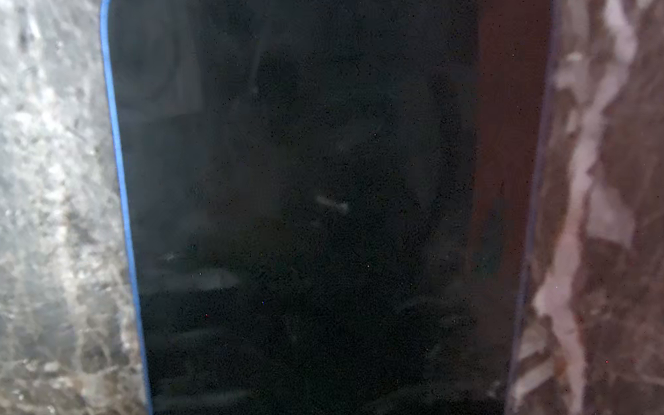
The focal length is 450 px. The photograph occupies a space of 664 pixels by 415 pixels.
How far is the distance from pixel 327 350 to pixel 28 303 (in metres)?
0.06

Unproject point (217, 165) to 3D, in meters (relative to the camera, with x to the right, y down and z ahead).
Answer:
(-0.022, -0.007, 0.081)

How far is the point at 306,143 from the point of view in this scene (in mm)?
82

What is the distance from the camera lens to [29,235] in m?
0.08

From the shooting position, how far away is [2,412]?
89 mm

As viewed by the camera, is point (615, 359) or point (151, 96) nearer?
point (151, 96)

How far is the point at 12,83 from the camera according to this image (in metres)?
0.07

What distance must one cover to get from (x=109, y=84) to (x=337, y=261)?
52 millimetres

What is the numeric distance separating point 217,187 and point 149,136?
0.01 metres

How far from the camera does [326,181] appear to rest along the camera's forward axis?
0.08 metres

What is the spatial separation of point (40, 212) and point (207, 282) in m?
0.04

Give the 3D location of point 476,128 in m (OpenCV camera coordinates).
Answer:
(0.025, -0.013, 0.085)

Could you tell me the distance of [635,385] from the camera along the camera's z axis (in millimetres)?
101

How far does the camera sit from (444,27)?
8.0cm

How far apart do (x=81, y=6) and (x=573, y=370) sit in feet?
0.38

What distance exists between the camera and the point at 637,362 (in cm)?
10.0

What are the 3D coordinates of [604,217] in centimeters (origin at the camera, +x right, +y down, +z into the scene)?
(5.2, 0.2, 9.2)

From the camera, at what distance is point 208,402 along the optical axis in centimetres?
9.2

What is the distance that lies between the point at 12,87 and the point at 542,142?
0.10 m
